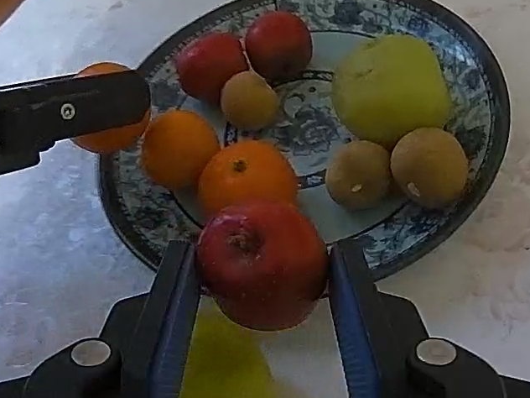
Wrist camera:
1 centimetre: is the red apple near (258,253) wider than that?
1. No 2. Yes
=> 2. Yes
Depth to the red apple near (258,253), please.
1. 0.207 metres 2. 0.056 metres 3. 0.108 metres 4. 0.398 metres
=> 3. 0.108 metres
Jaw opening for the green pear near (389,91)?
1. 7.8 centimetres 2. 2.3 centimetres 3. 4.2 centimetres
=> 3. 4.2 centimetres
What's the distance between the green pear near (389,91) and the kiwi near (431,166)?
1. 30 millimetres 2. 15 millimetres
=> 1. 30 millimetres
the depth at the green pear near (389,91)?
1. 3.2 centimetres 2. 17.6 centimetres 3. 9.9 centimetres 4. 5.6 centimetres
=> 2. 17.6 centimetres
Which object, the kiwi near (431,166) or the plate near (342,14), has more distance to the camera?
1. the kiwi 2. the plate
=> 2. the plate
